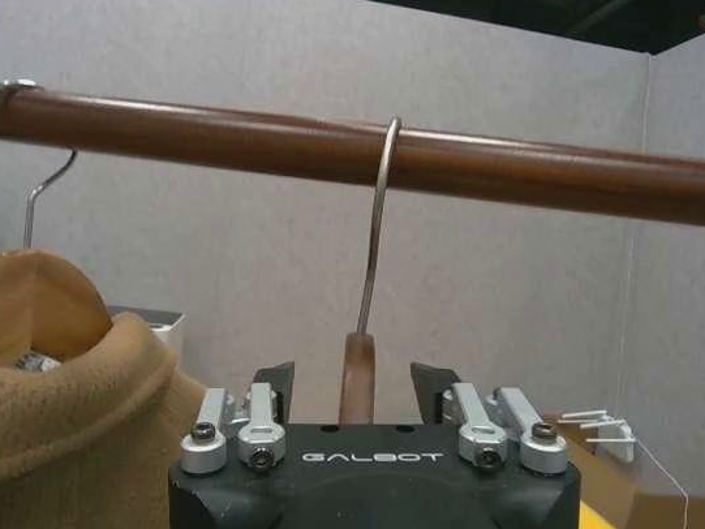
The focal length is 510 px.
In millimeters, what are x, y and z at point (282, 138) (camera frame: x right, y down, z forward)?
(-27, -49, 195)

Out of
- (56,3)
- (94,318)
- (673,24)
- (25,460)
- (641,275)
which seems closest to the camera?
(25,460)

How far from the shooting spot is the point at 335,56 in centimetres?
178.7

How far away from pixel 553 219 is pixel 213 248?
1.255m

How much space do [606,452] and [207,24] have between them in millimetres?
2077

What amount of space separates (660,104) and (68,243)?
7.132 feet

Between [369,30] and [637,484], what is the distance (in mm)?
1788

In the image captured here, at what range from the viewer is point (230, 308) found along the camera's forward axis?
1782 mm

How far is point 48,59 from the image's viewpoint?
5.338 ft

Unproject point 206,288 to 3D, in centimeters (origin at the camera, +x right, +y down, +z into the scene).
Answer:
(-51.1, 8.4, 176.5)

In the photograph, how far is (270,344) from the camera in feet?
5.936

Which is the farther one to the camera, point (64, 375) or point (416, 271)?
point (416, 271)

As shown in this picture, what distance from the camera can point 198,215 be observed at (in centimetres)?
174.4

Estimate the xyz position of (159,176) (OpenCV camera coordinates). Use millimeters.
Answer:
(-661, -302, 1714)

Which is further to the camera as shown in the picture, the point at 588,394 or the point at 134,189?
the point at 588,394

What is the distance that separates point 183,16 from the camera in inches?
66.77

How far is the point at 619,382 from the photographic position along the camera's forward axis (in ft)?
6.361

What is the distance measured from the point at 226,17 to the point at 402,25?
2.031 ft

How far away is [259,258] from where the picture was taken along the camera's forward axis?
5.862 feet

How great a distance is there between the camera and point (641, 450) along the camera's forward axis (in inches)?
70.15

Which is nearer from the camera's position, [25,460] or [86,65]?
[25,460]

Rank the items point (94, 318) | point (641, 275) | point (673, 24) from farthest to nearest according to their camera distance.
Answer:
point (673, 24), point (641, 275), point (94, 318)
